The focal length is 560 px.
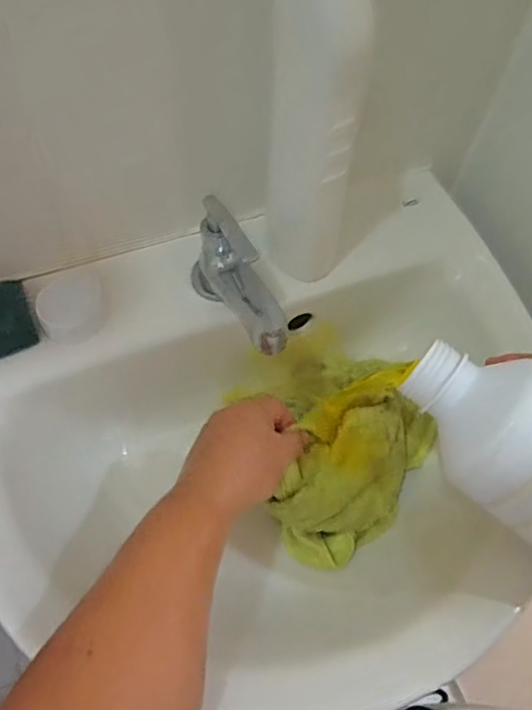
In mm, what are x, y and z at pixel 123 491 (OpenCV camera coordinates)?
(-121, 117, 480)

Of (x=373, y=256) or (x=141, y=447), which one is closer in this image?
(x=141, y=447)

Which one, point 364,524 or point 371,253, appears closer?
point 364,524

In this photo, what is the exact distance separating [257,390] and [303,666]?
0.243 meters

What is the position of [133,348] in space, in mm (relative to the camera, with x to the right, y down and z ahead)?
(-113, -6, 481)

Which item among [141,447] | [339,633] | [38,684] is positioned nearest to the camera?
[38,684]

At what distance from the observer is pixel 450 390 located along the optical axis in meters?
0.341

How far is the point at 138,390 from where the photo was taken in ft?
1.612

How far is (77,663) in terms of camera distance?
26.7 cm

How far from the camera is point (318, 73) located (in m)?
0.348

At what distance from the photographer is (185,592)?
0.996 ft

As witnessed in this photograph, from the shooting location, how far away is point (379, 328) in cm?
54.3

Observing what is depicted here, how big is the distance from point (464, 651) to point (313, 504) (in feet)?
0.449

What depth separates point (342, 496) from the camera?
1.422 feet

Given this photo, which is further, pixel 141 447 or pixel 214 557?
pixel 141 447

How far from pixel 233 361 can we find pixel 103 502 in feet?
0.551

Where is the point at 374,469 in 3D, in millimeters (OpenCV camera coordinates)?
(85, 90, 442)

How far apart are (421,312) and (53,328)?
32.5 centimetres

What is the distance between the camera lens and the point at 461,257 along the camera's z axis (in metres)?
0.518

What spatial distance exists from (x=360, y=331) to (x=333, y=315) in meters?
0.030

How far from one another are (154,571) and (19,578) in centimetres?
11.9

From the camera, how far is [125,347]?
18.77 inches

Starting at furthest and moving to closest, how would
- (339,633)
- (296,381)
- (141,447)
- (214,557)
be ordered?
(296,381), (141,447), (339,633), (214,557)
